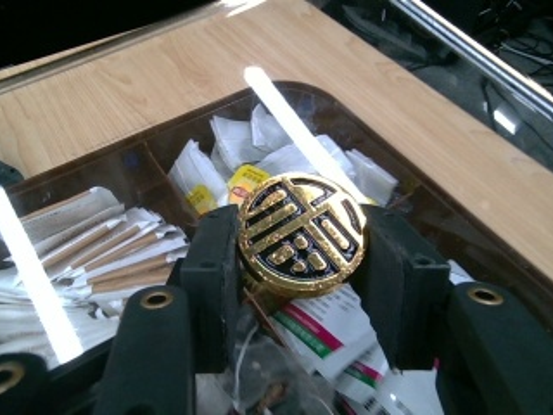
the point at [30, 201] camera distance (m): 0.21
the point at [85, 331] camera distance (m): 0.17
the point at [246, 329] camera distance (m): 0.18
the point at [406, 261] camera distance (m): 0.07
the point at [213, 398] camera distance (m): 0.16
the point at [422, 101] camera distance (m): 0.36
